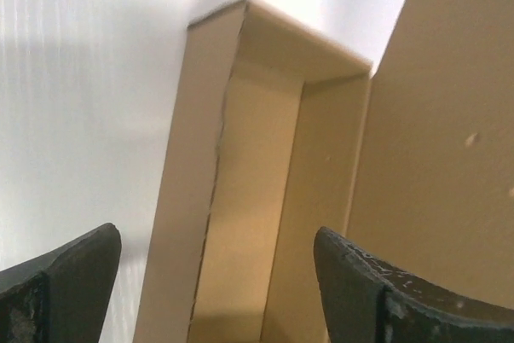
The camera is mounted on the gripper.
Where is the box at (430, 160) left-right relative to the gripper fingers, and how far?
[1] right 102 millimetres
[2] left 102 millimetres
[1]

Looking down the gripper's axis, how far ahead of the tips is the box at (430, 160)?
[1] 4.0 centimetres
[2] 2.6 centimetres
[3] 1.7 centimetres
[1]

